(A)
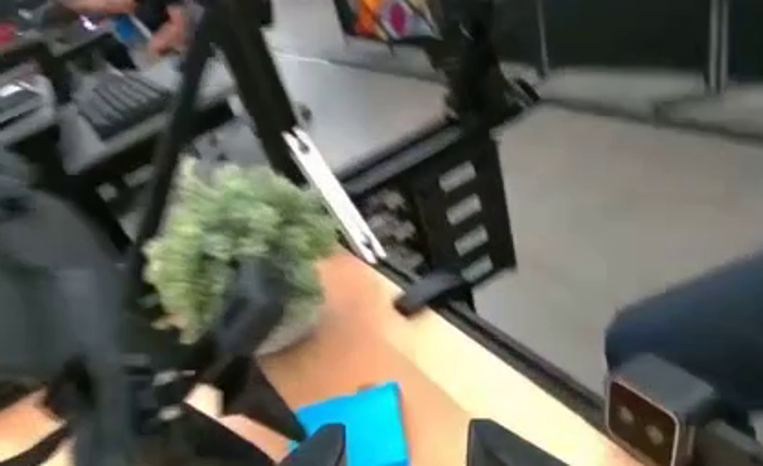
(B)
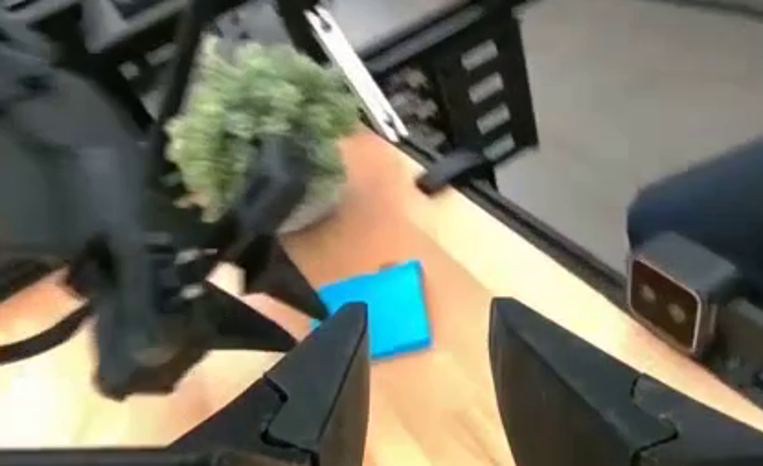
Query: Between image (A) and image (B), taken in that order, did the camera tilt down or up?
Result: down
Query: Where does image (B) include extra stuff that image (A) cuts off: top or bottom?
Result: bottom
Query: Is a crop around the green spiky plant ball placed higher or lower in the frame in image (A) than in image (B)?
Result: lower
